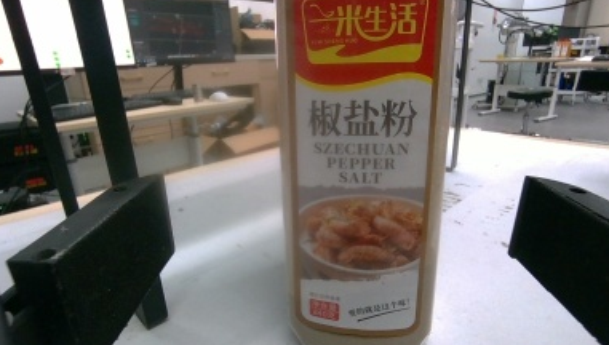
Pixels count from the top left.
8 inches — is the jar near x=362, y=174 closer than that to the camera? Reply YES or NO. YES.
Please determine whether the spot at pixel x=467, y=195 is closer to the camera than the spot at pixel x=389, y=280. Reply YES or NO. NO.
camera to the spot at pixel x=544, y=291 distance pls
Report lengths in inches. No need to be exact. 8
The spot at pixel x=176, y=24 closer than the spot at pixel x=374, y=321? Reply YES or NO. NO.
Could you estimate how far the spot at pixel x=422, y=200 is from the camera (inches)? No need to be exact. 6
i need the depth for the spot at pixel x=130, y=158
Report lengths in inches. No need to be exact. 6
